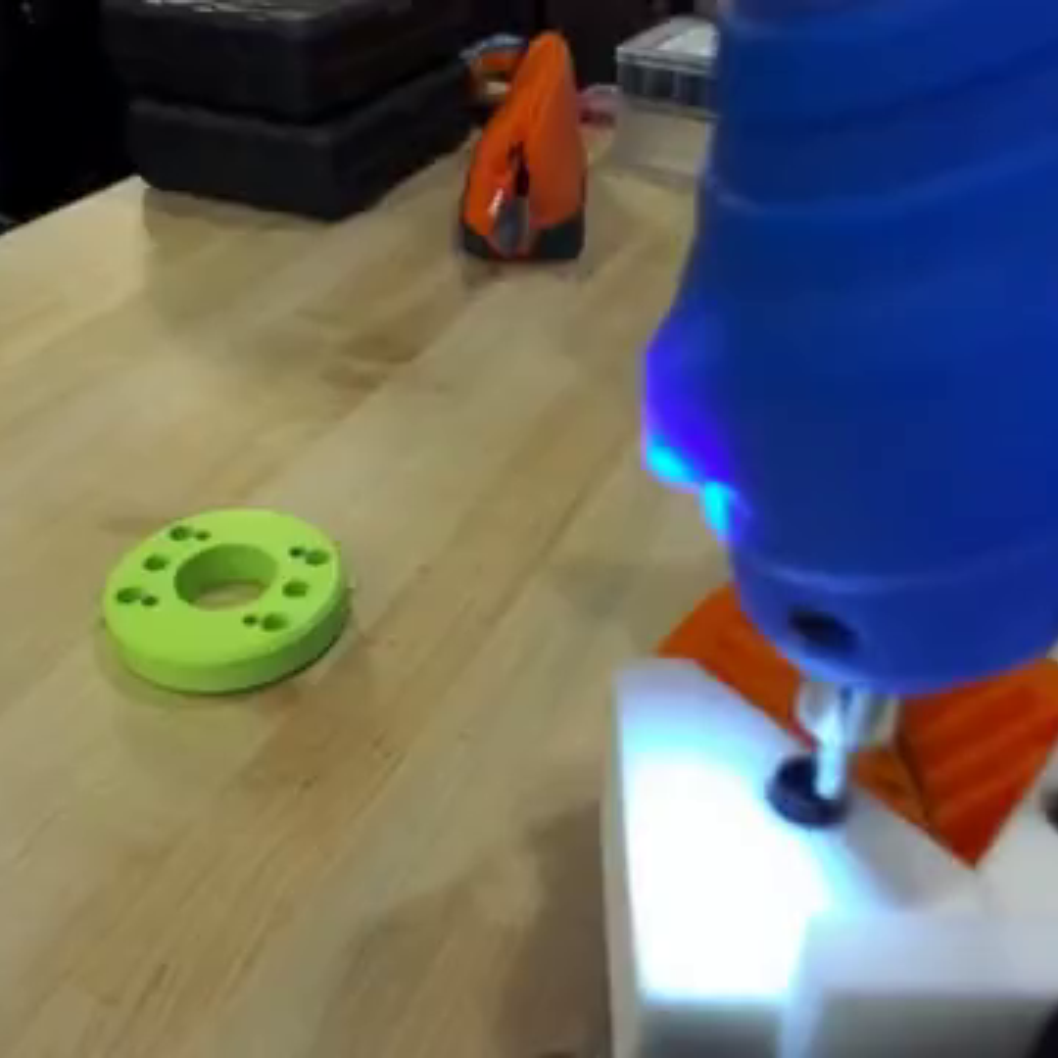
(1) width check, the lime-green disc vs 0.2 m: is it wider
A. Yes B. No
Solution: B
(2) Camera-to-lime-green disc range?
A. 1.467 m B. 2.726 m C. 0.425 m D. 0.789 m
Solution: C
